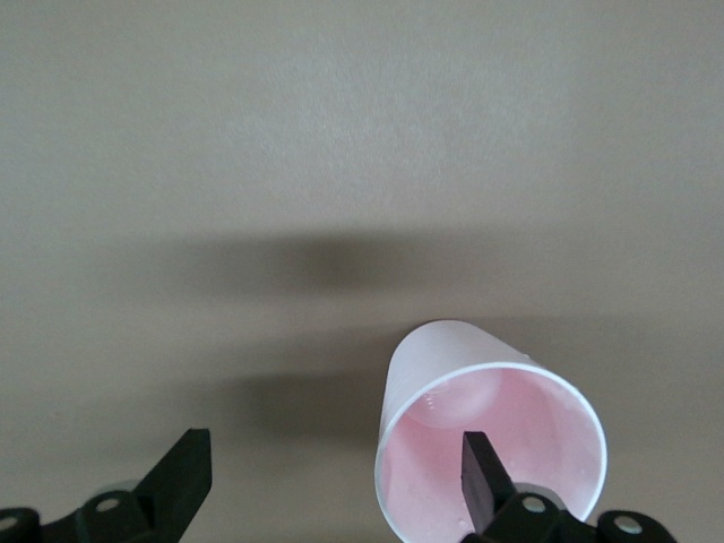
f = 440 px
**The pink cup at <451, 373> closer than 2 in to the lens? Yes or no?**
no

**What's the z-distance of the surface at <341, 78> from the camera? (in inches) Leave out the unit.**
7.5

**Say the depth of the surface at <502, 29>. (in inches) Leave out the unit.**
7.5

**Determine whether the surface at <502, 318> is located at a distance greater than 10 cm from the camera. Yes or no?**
yes

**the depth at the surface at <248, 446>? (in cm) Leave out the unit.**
22.3

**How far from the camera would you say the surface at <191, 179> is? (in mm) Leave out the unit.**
197

